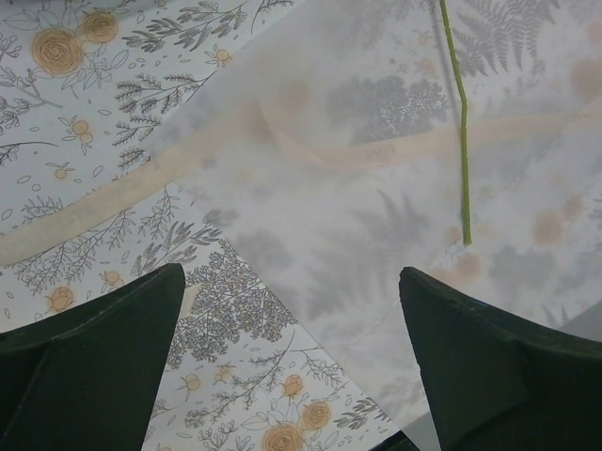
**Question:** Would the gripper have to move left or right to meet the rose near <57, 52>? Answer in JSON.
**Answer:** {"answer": "left"}

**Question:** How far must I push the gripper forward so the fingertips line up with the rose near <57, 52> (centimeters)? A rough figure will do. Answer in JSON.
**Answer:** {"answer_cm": 23}

